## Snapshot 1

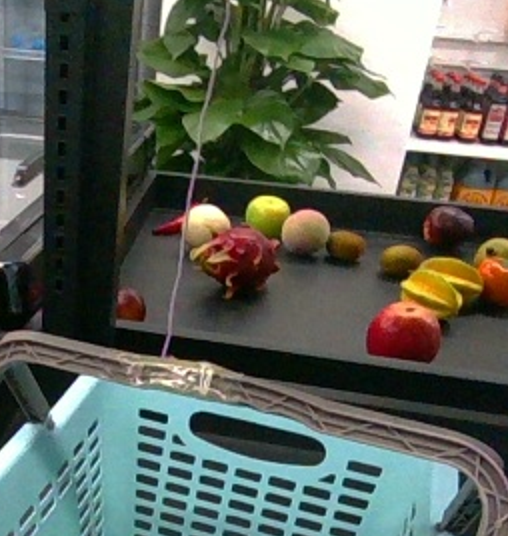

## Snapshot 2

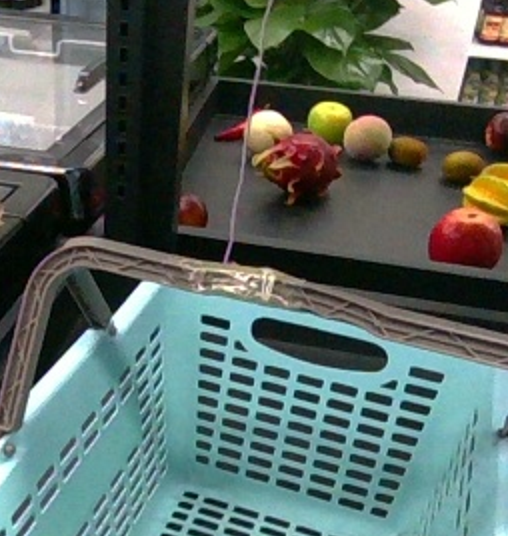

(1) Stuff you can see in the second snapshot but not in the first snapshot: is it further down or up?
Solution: Down
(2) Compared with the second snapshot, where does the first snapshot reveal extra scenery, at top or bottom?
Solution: Top
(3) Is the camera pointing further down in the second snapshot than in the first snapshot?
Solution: Yes
